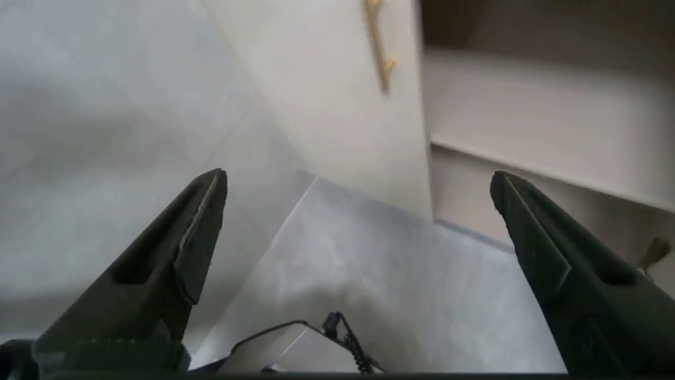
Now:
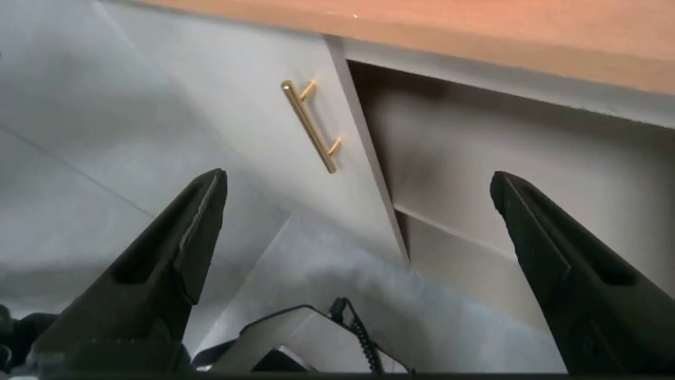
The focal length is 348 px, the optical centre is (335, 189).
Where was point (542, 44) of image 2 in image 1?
out of view
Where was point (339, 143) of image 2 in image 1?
[393, 62]
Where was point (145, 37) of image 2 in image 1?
out of view
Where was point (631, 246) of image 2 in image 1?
[647, 159]
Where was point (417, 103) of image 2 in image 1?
[440, 61]
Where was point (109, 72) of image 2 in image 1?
[161, 19]
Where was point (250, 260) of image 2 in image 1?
[267, 233]
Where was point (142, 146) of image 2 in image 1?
[183, 98]
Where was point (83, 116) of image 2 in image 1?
[136, 59]
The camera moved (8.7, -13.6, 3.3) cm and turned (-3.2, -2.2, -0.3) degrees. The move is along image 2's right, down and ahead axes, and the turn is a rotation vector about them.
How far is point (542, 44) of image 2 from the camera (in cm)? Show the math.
Match in image 1: out of view, so can't triangulate
Depth by eye ≈ 18.0 cm
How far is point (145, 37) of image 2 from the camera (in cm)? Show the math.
Match in image 1: out of view, so can't triangulate
Depth by eye ≈ 48.6 cm
